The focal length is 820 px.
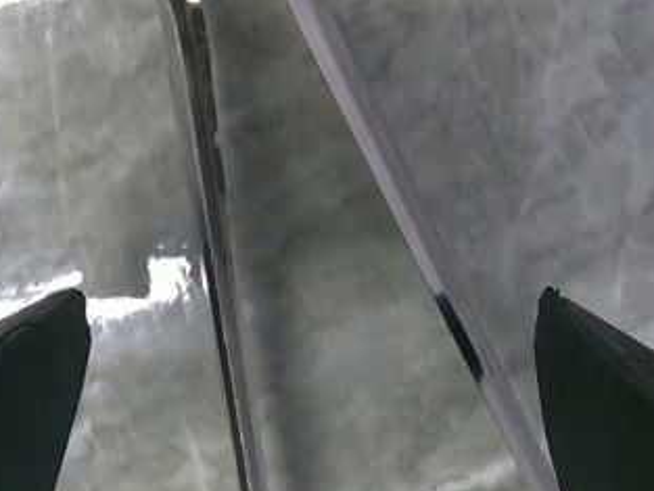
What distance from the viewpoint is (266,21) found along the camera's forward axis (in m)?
0.148

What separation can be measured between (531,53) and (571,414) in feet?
0.220

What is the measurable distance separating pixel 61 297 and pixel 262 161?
4.5 centimetres

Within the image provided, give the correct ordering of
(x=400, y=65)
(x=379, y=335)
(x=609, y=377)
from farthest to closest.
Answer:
1. (x=379, y=335)
2. (x=400, y=65)
3. (x=609, y=377)

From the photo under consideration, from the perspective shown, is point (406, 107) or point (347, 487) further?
point (347, 487)

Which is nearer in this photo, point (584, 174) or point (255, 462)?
point (584, 174)

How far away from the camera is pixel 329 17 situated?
148mm

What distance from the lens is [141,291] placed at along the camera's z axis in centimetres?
16.8

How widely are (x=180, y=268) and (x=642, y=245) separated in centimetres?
9.4

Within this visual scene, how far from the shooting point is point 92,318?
0.170 metres

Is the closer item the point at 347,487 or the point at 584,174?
the point at 584,174

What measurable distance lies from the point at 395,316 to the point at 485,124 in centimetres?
4.4

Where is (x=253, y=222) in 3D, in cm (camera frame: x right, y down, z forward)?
(-1.4, -0.5, 16.3)

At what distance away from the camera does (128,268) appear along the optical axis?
0.166 meters

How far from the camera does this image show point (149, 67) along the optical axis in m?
0.151

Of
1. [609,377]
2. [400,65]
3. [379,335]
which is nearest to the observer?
[609,377]

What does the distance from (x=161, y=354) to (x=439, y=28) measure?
8.7 cm

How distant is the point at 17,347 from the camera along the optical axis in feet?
0.394

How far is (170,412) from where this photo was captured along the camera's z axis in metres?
0.179

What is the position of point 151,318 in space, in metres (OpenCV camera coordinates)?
(-0.036, 0.015, 0.171)

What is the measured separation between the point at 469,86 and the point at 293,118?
34 mm

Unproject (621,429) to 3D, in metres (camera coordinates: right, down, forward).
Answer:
(0.037, 0.023, 0.103)

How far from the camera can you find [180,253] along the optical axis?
0.165m
